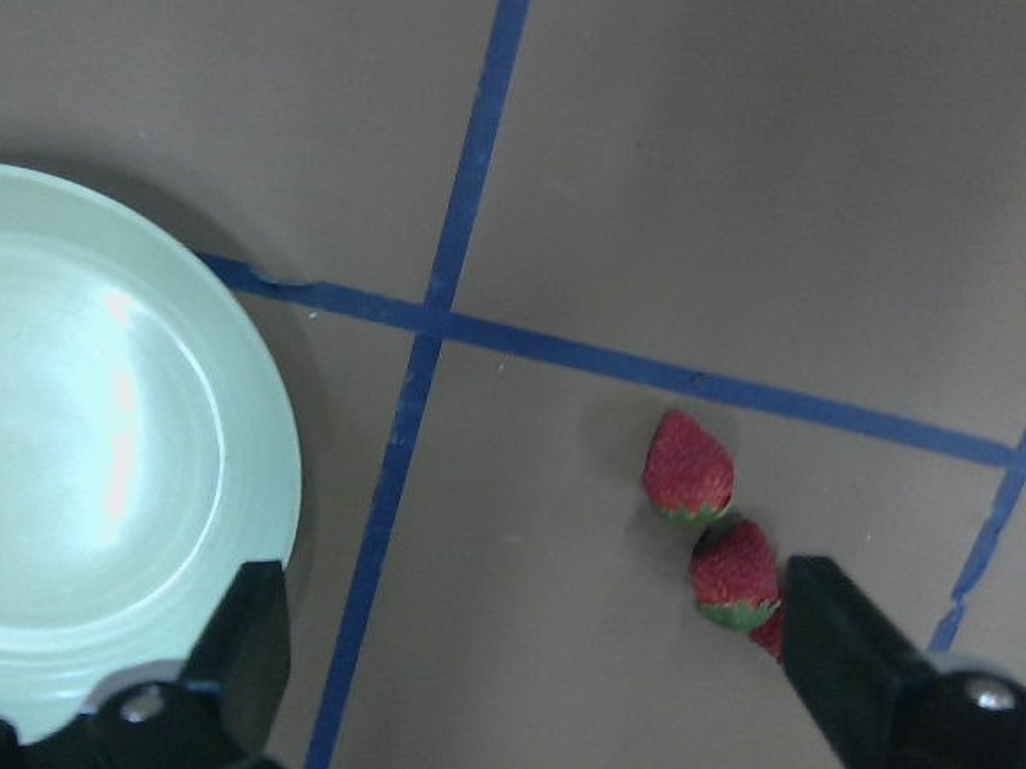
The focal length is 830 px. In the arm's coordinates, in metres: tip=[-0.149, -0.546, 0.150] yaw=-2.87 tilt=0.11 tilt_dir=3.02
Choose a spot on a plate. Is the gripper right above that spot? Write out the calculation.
Plate: pixel (94, 434)
Going straight down, the gripper lands at: (473, 391)
Error right in the image: about -0.131 m
Error up in the image: about -0.008 m
Image right, in the arm's axes = (cos(yaw), sin(yaw)) = (cos(-2.87), sin(-2.87)) = (-0.963, -0.268)
Image up, in the arm's axes = (-sin(yaw), cos(yaw)) = (0.268, -0.963)
Move = error right * image right + error up * image up = -0.131 * (-0.963, -0.268) + (-0.008) * (0.268, -0.963) = (0.124, 0.043) m
Target = tip + move = (-0.149, -0.546) + (0.124, 0.043) = (-0.025, -0.503) m
Length of the move = sqrt(0.124^2 + 0.043^2) = 0.131 m
Lined up (within 0.02 m)? 0.131 >= 0.02, so no
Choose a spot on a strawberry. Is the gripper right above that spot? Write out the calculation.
Strawberry: pixel (690, 470)
Going straight down, the gripper lands at: (473, 391)
Error right in the image: about 0.072 m
Error up in the image: about -0.025 m
Image right, in the arm's axes = (cos(yaw), sin(yaw)) = (cos(-2.87), sin(-2.87)) = (-0.963, -0.268)
Image up, in the arm's axes = (-sin(yaw), cos(yaw)) = (0.268, -0.963)
Move = error right * image right + error up * image up = 0.072 * (-0.963, -0.268) + (-0.025) * (0.268, -0.963) = (-0.076, 0.005) m
Target = tip + move = (-0.149, -0.546) + (-0.076, 0.005) = (-0.225, -0.541) m
Length of the move = sqrt((-0.076)^2 + 0.005^2) = 0.076 m
Lined up (within 0.02 m)? 0.076 >= 0.02, so no
